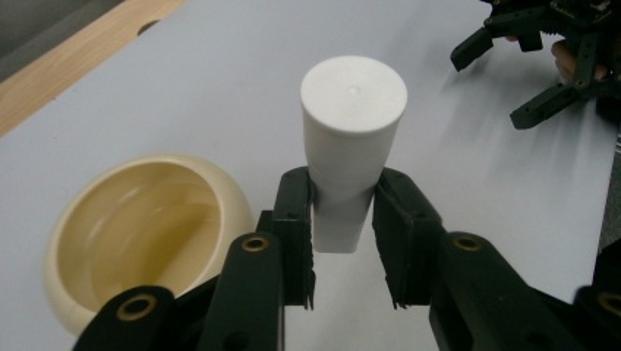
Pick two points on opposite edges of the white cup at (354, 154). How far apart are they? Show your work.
Real size ≈ 2.2 cm
Edges: (305, 154), (388, 154)
Apparent size = 388 - 305 = 83 px
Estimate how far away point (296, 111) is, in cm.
31.8
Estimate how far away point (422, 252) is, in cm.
7.4
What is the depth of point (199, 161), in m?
0.18
